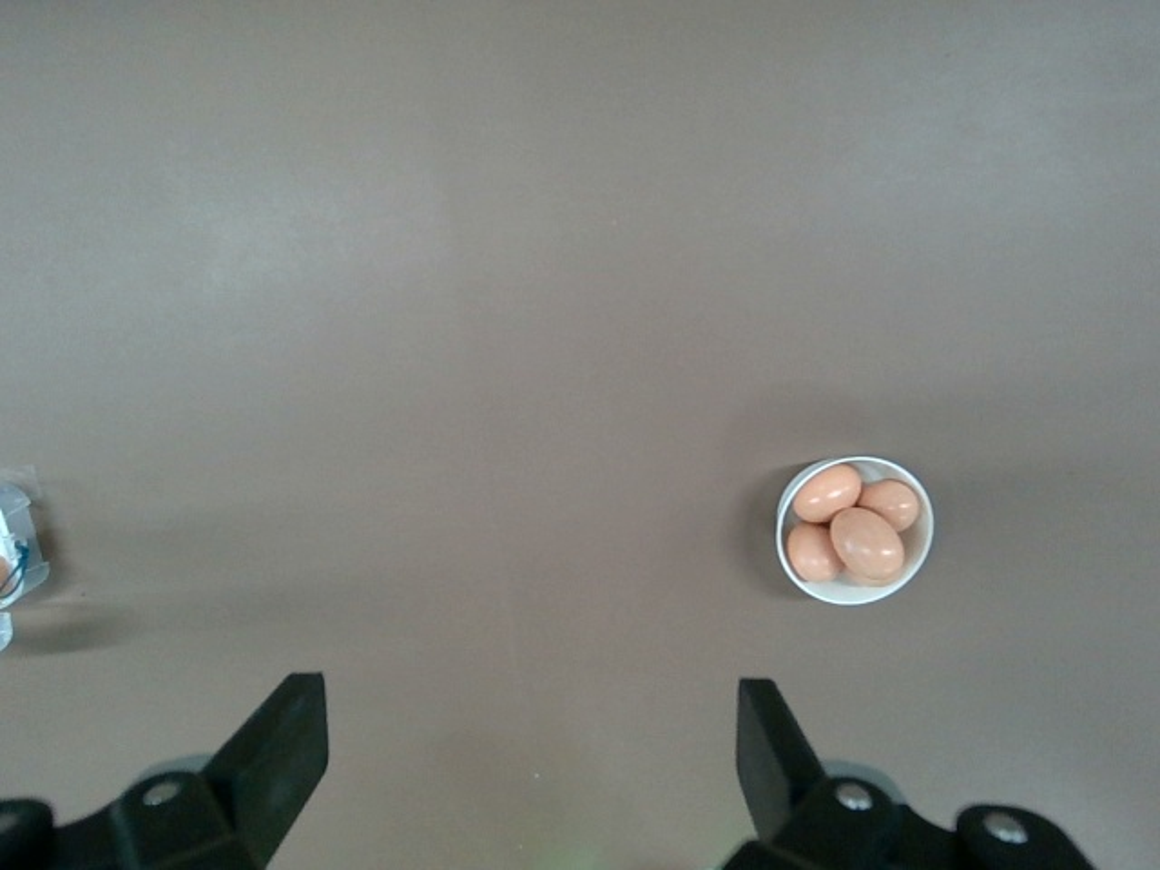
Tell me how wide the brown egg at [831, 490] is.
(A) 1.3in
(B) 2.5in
(A)
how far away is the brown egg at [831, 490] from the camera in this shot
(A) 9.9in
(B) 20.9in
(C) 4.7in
(B)
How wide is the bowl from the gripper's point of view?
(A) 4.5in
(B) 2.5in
(A)
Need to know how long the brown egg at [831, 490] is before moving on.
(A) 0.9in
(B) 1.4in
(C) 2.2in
(C)
